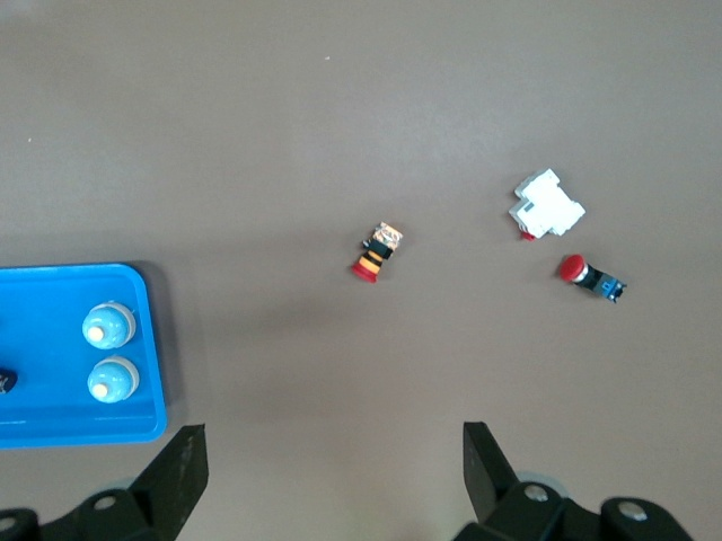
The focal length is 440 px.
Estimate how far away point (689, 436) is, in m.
0.643
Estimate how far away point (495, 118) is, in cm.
55.3
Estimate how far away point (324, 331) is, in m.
0.617
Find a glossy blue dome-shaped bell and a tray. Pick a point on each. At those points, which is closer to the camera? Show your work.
Glossy blue dome-shaped bell: pixel (108, 326), depth ≈ 57.6 cm
Tray: pixel (49, 410), depth ≈ 64.9 cm
Comparison: 57.6 < 64.9
Closer to the camera: glossy blue dome-shaped bell
